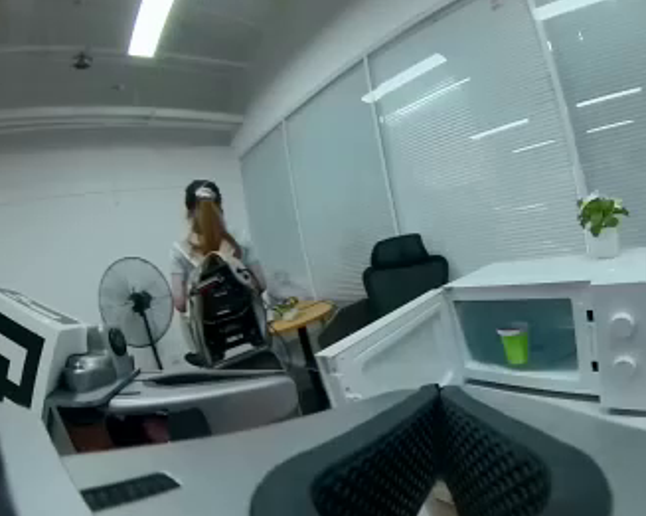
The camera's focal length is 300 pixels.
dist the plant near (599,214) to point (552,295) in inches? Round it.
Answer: Approximately 8 in.
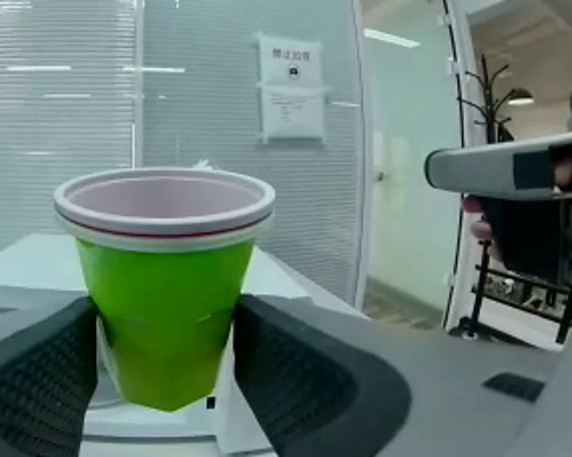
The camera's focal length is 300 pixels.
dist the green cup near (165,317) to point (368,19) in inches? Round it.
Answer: Approximately 77 in.
